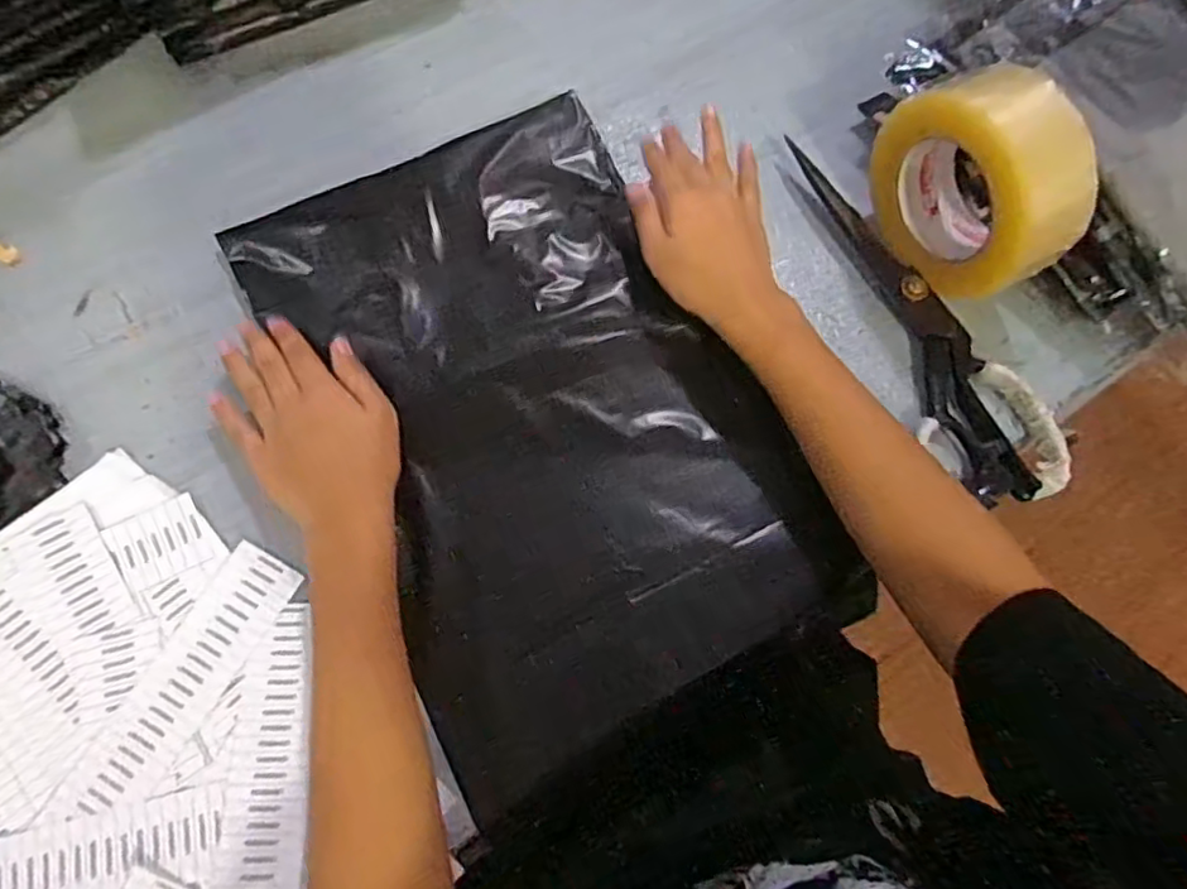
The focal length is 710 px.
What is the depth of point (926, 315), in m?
0.473
